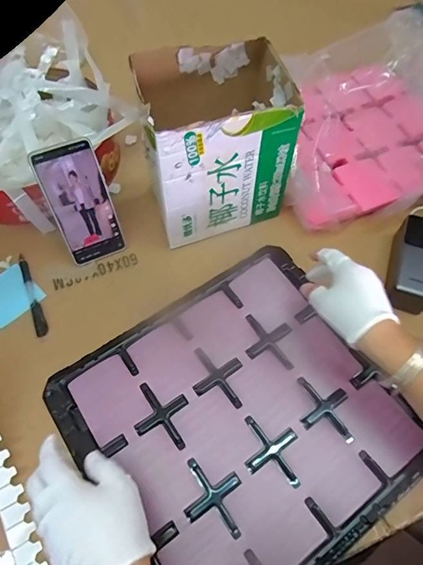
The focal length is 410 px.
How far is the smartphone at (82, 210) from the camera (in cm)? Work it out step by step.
Edge pixels: (57, 145), (100, 258)
Real size parallel to the image plane ≈ 16.2 cm
Size in pixels = √((100 − 57)² + (258 − 145)²) = 121 px
Depth = focal length × real size ÷ size in pixels = 410 × 16.2 ÷ 121 = 54.9 cm
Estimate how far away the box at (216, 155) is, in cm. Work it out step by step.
Edge pixels: (183, 45), (221, 234)
Real size parallel to the image plane ≈ 26.7 cm
Size in pixels = √((221 − 183)² + (234 − 45)²) = 193 px
Depth = focal length × real size ÷ size in pixels = 410 × 26.7 ÷ 193 = 56.7 cm
